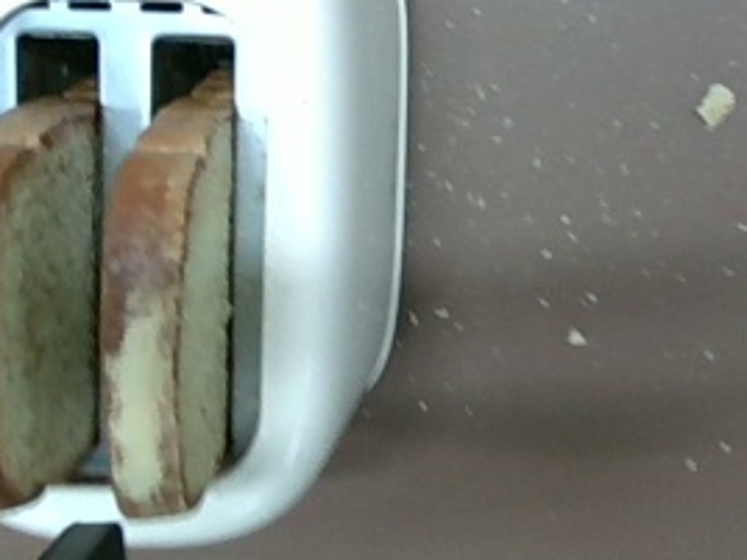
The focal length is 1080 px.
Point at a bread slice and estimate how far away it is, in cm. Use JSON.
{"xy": [168, 215], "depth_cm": 25.8}
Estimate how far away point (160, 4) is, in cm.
32.3
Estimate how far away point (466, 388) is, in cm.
49.4
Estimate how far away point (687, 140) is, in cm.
48.5
